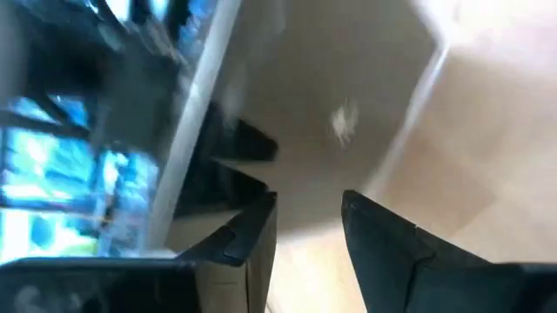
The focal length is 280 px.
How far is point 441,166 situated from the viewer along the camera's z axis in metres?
0.151

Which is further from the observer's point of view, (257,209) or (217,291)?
(257,209)

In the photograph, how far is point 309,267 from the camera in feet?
0.711

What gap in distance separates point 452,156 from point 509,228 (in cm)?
4.2

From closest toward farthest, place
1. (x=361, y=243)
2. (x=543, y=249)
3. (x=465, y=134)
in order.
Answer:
(x=361, y=243) → (x=543, y=249) → (x=465, y=134)

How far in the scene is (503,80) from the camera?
134mm

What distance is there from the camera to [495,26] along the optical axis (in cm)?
14.2

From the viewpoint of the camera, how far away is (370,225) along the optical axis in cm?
8.2

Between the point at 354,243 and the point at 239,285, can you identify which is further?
the point at 354,243

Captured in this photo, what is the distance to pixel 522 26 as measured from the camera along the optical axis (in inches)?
5.21

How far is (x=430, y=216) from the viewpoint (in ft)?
0.494

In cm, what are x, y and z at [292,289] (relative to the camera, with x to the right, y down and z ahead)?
(1.0, 10.6, 22.8)

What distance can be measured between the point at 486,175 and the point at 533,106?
3.5 cm

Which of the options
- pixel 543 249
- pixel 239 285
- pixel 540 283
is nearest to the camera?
pixel 540 283

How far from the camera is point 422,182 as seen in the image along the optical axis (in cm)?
15.7

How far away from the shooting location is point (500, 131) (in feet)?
0.431

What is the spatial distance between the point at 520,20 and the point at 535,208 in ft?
0.293

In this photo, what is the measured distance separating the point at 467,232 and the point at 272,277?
0.549 ft

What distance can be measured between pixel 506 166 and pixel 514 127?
1.8cm

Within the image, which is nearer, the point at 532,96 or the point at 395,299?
the point at 395,299

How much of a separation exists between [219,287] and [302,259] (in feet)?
0.612

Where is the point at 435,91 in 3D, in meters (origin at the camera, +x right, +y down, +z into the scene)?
(0.089, -0.039, 0.161)

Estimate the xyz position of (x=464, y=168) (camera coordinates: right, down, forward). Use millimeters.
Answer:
(93, 5, 141)
